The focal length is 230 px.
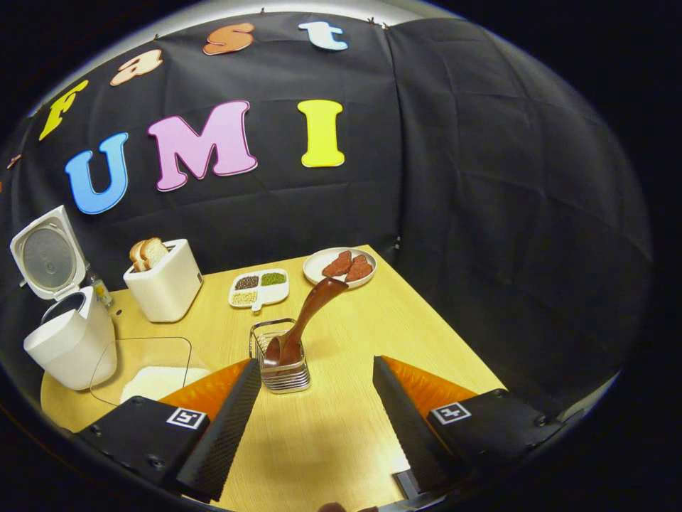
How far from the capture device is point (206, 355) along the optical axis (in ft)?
1.158

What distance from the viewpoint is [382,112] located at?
0.699 m

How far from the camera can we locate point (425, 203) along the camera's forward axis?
2.647 ft

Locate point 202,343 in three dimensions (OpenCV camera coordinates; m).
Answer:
(-0.287, 0.213, 0.382)

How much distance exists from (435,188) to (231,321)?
31.53 inches

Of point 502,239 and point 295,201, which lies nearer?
point 502,239

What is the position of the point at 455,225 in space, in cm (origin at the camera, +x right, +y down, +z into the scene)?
(40.8, -12.1, 72.4)

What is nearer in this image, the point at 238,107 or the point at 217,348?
the point at 217,348

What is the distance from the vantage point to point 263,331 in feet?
1.106

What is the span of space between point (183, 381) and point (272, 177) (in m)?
0.690

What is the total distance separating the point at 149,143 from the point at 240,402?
862 millimetres

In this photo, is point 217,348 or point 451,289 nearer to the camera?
point 217,348

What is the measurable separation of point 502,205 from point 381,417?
680 millimetres

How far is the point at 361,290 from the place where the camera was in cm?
54.8

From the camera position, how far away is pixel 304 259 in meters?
0.703

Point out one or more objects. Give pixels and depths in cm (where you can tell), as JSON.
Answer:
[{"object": "table", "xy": [355, 334], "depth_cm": 41.9}, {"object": "wire chopstick holder", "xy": [280, 363]}, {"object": "rice cooker", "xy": [67, 341]}, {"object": "plate", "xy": [315, 275]}, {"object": "white toaster", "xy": [165, 284], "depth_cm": 40.2}, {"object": "wooden spoon", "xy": [302, 320]}]

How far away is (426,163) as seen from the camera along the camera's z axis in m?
0.742

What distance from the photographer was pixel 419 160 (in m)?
0.761
